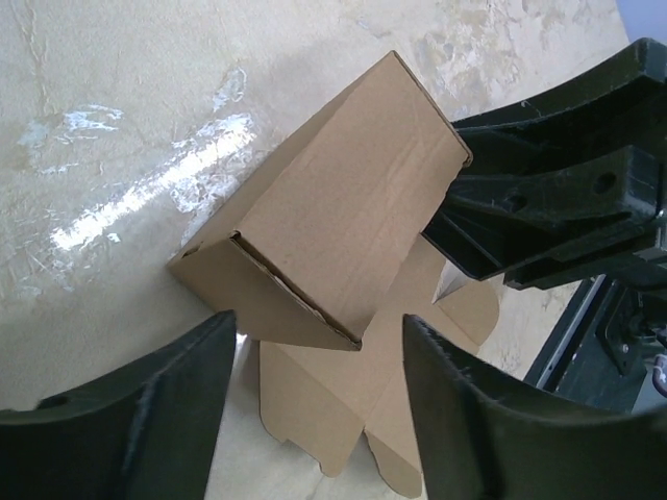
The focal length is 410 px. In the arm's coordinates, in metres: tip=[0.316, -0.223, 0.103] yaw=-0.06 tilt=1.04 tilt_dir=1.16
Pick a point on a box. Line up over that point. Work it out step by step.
Box: at (304, 250)
Where the gripper would land: (317, 320)
Offset right in the picture ~ -0.010 m
Offset up in the picture ~ 0.023 m
Picture right, in the arm's axes = (cos(yaw), sin(yaw)) = (cos(-0.06), sin(-0.06)) = (0.998, -0.060)
Picture up, in the arm's axes = (-sin(yaw), cos(yaw)) = (0.060, 0.998)
Move = offset right * picture right + offset up * picture up = -0.010 * (0.998, -0.060) + 0.023 * (0.060, 0.998) = (-0.009, 0.024) m
Goal = tip + move = (0.316, -0.223) + (-0.009, 0.024) = (0.307, -0.199) m
Length of the move = sqrt((-0.009)**2 + 0.024**2) = 0.026 m
Lined up before the move (within 0.02 m)? 0.026 >= 0.02, so no
